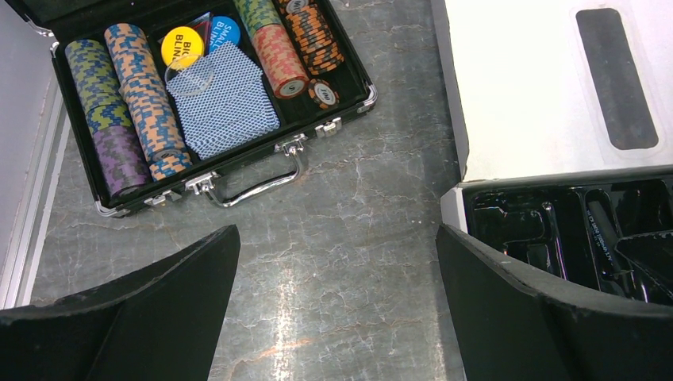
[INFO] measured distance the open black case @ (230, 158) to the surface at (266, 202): 59 mm.
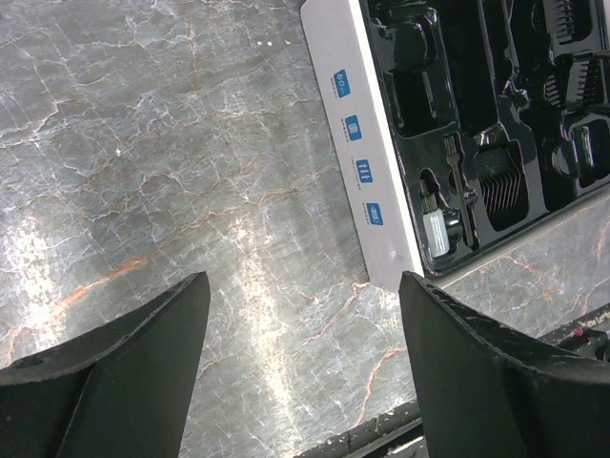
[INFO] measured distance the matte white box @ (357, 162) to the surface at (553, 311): 302 mm.
